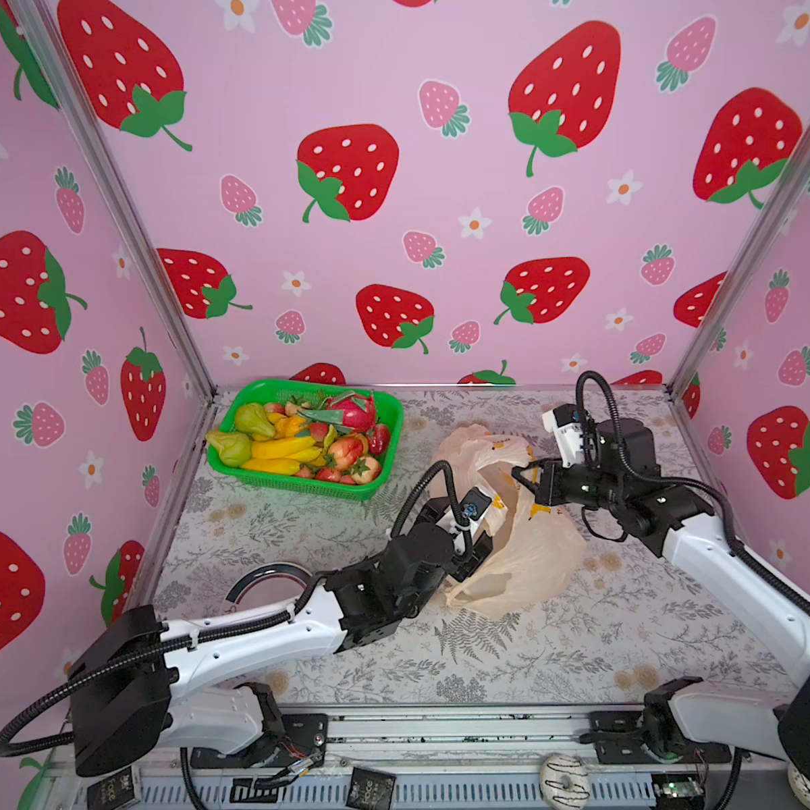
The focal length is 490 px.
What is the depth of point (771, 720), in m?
0.48
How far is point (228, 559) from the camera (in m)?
0.95
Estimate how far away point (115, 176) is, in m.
0.85
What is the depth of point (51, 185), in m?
0.76
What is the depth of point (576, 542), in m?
0.83
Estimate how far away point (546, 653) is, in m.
0.84
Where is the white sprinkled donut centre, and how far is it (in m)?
(563, 777), 0.706 m
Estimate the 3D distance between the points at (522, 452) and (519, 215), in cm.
48.6
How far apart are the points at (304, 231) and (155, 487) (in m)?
0.61
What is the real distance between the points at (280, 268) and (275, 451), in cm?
38.2
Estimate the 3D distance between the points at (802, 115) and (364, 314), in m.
0.85
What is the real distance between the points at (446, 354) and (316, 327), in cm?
31.5
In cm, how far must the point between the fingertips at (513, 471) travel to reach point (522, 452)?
5.0
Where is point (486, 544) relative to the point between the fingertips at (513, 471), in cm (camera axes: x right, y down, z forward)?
-6.2, 9.0, -12.9
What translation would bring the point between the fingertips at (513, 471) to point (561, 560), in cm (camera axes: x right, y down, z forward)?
8.3, 15.0, 1.7
